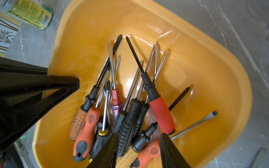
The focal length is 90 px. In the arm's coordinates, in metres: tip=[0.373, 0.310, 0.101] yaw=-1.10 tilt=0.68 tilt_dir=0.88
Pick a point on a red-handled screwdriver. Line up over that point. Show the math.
Red-handled screwdriver: pixel (161, 115)
Spot straight below the gripper: (149, 122)
Offset right in the image ≈ 0.024 m
Offset up in the image ≈ 0.018 m
Image right, in the arm's axes = (cos(yaw), sin(yaw)) = (cos(-1.10), sin(-1.10)) = (0.454, -0.891)
Image up, in the arm's axes = (-sin(yaw), cos(yaw)) = (0.891, 0.454)
Move = offset right × image right + offset up × image up = 0.024 × (0.454, -0.891) + 0.018 × (0.891, 0.454) = (0.027, -0.013) m
New position = tip + move = (0.373, 0.310) + (0.027, -0.013) = (0.400, 0.297) m
Distance to move = √(0.027² + (-0.013)²) = 0.030 m
Lined up already (within 0.02 m)? 0.030 ≥ 0.02, so no
